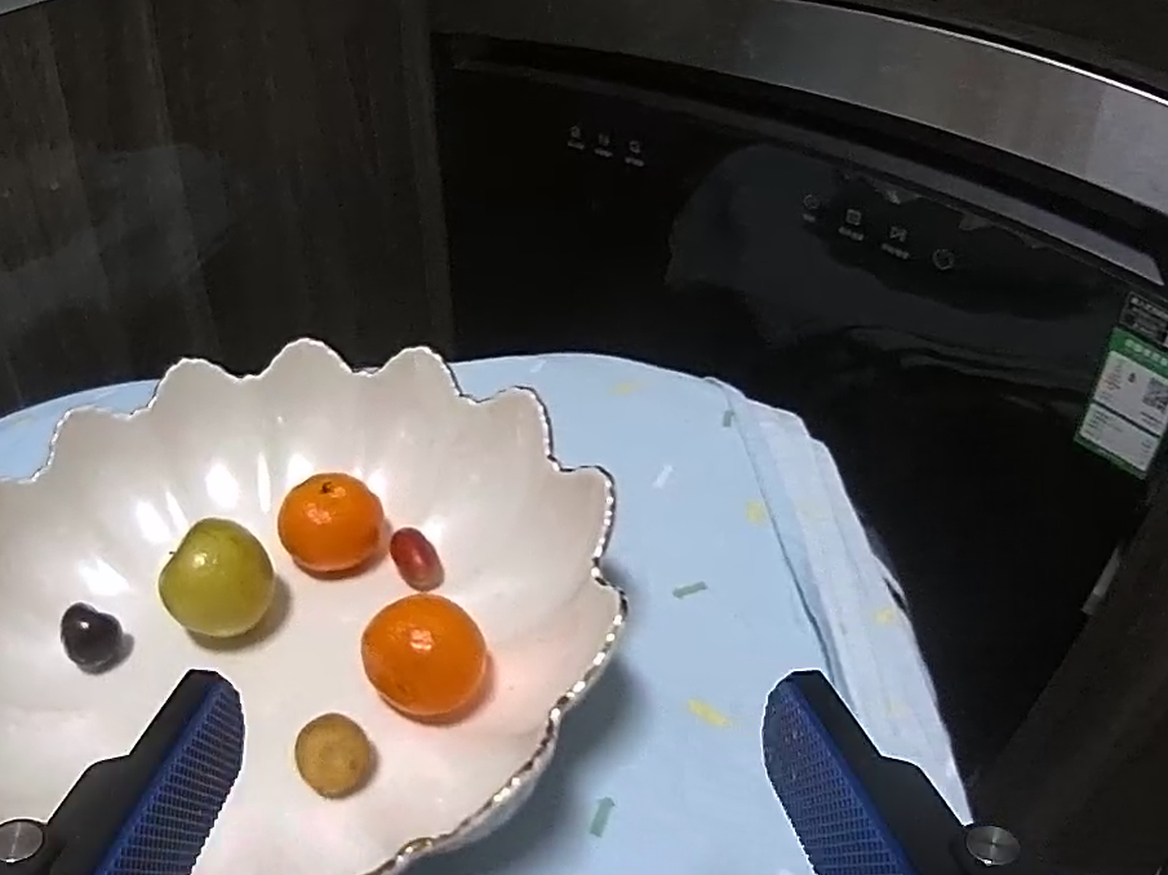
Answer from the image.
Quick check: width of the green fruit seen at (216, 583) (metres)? 0.04
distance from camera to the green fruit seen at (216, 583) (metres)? 0.29
